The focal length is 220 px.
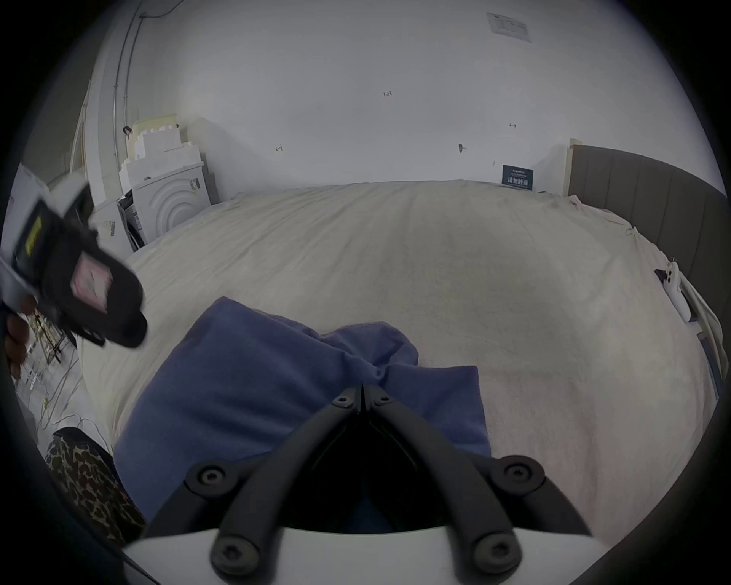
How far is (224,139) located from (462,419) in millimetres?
1737

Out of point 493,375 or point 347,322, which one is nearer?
point 493,375

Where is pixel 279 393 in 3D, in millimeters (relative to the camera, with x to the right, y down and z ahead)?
(-57, 66, 126)

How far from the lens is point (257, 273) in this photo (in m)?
0.272

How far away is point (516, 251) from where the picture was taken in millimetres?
266

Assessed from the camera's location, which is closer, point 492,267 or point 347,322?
point 347,322

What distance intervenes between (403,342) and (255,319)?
118 mm

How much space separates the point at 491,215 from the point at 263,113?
133.0cm

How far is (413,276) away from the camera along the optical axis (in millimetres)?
236

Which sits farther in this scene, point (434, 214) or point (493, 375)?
point (434, 214)

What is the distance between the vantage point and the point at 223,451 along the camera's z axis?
3.64 inches

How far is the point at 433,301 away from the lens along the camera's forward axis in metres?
0.201

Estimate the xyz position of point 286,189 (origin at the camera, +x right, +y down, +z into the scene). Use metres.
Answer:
(-0.478, -0.624, 1.148)

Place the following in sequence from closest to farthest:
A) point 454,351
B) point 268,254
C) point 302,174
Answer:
point 454,351 → point 268,254 → point 302,174

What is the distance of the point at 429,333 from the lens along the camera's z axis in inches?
6.68

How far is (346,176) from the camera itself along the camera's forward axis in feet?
3.404

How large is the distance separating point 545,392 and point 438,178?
1069mm

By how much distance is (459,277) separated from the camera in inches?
8.96

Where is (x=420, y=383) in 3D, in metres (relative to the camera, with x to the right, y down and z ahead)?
(0.034, 0.056, 0.124)

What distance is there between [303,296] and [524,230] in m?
0.400

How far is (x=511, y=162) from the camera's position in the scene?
2.548ft

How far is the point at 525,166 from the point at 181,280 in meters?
1.353

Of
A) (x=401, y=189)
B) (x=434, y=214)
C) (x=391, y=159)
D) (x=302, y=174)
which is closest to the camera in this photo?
(x=434, y=214)
